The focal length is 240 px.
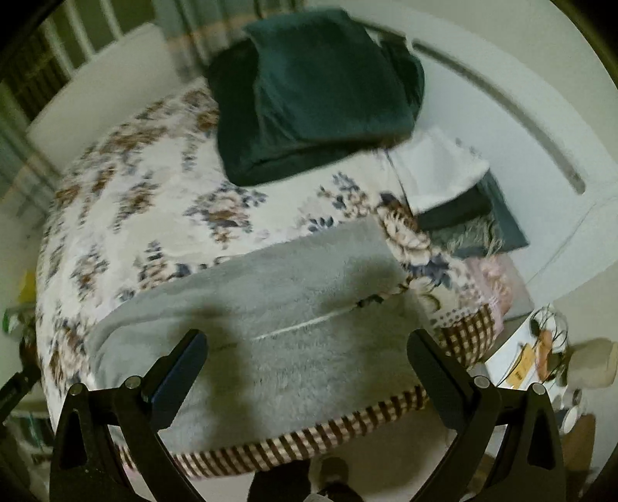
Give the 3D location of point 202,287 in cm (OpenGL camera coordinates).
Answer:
(-21.7, -5.3, -45.9)

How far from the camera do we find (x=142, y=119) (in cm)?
72.4

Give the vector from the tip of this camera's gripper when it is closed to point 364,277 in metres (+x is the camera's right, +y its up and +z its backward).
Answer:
(0.109, 0.007, -0.314)

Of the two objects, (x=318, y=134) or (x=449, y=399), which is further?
(x=318, y=134)

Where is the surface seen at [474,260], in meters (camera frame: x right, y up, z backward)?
(0.396, 0.004, -0.455)

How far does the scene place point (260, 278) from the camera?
0.459 meters

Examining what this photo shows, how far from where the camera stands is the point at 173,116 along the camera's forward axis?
694 mm

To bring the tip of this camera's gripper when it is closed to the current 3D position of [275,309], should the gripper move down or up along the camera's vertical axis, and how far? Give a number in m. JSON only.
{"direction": "down", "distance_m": 0.049}

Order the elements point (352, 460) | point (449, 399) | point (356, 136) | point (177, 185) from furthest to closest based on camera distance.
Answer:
1. point (177, 185)
2. point (356, 136)
3. point (352, 460)
4. point (449, 399)

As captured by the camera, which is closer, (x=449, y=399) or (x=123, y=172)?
(x=449, y=399)

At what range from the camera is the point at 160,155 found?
2.008ft

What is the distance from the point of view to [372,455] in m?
0.312

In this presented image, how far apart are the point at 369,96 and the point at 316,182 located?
9.54 inches

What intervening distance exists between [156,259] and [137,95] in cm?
130.2

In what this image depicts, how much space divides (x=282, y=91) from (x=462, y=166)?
1.522 feet

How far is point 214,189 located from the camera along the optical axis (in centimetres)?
55.0

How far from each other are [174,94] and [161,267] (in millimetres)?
914

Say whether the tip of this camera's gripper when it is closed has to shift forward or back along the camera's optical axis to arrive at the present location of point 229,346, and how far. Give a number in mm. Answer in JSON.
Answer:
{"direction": "forward", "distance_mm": 262}

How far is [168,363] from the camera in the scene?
8.7cm

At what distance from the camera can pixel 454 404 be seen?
0.068 metres

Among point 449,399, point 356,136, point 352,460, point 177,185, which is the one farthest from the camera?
point 177,185

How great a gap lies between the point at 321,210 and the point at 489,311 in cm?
45.1

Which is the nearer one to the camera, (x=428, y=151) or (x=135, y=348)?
(x=135, y=348)

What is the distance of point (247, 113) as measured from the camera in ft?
1.421

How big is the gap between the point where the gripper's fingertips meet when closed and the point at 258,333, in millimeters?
300

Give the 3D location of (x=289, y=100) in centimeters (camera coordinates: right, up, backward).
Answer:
(-3.4, 32.2, -39.0)

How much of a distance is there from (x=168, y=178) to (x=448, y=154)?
78.3cm
